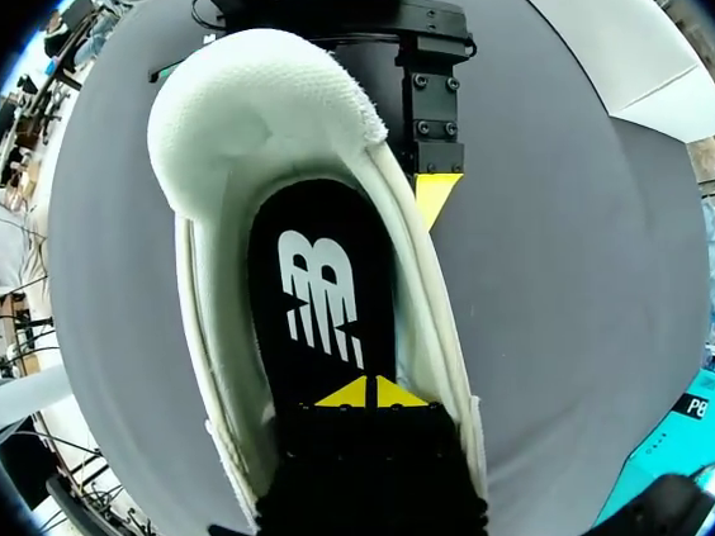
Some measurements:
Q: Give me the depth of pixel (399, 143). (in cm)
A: about 14.3 centimeters
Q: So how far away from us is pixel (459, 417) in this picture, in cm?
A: about 7.0 centimeters
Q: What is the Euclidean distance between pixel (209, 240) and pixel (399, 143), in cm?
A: about 11.9 centimeters
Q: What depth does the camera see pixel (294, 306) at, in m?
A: about 0.102 meters
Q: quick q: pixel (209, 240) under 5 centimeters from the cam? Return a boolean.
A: false
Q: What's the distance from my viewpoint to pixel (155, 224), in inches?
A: about 5.9 inches
